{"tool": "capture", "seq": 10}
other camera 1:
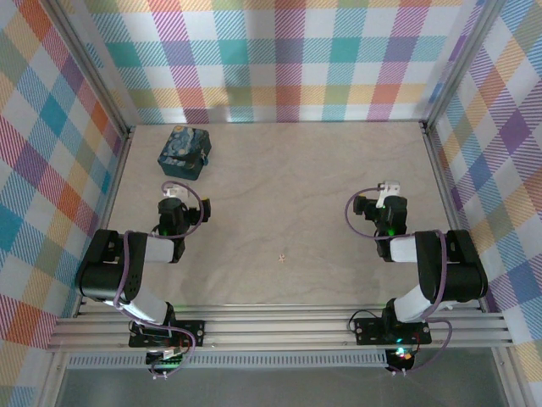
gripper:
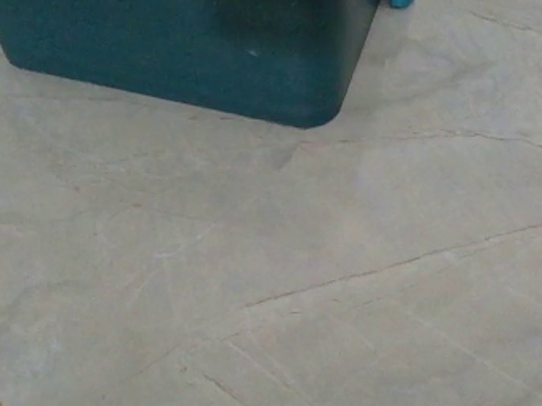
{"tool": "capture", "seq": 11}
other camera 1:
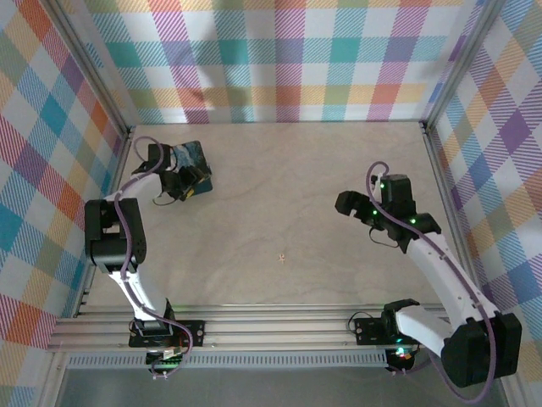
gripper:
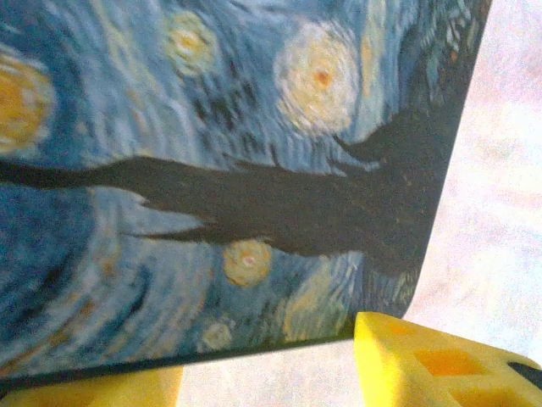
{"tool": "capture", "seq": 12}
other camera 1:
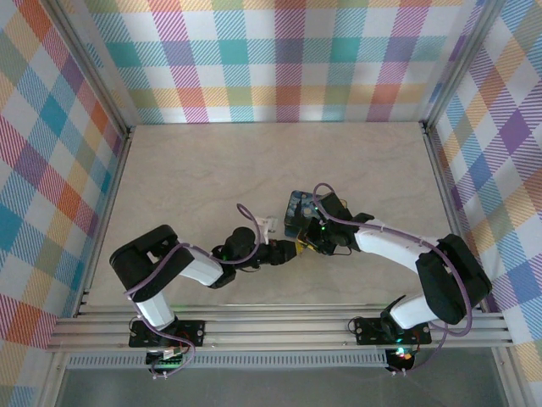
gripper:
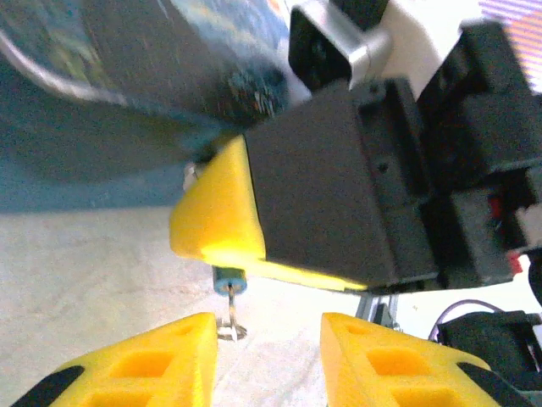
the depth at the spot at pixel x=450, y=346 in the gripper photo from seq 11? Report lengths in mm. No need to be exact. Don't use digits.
Seventy-one millimetres
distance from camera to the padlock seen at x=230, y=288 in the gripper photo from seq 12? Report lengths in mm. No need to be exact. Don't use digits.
One hundred fourteen millimetres
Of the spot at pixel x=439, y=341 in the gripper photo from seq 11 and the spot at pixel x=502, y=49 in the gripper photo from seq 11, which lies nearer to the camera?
The spot at pixel x=439, y=341 in the gripper photo from seq 11
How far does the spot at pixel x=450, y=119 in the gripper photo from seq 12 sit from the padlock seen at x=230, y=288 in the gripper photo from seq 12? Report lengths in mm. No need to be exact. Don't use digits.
Eighty-three millimetres
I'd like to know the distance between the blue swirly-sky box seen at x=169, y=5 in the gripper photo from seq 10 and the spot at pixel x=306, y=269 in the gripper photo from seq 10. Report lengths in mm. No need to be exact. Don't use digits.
Eighty-four millimetres
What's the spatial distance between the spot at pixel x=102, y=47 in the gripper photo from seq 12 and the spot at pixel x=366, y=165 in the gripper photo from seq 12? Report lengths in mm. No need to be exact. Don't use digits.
Sixty-nine millimetres
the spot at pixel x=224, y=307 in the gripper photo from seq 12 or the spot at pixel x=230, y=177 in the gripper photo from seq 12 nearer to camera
The spot at pixel x=230, y=177 in the gripper photo from seq 12
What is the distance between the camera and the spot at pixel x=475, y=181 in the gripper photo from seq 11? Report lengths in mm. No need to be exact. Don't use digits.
Two hundred seventy-eight millimetres
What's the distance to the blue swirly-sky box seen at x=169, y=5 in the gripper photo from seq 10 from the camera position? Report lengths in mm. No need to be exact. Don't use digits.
One hundred seventy-nine millimetres
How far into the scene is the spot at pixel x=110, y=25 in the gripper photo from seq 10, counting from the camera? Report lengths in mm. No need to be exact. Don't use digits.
One hundred ninety-three millimetres
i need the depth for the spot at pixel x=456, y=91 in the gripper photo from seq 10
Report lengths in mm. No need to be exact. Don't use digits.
Two hundred twelve millimetres
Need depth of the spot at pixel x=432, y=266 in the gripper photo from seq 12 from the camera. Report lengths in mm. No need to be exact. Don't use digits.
Ninety millimetres
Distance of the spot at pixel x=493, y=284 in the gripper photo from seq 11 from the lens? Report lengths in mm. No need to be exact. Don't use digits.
Three hundred forty-five millimetres
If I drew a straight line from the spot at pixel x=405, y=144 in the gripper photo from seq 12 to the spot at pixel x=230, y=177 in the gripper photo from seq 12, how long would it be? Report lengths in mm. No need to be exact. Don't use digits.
Fifty-five millimetres
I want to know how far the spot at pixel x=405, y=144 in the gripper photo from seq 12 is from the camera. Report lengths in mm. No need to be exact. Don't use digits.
One hundred one millimetres
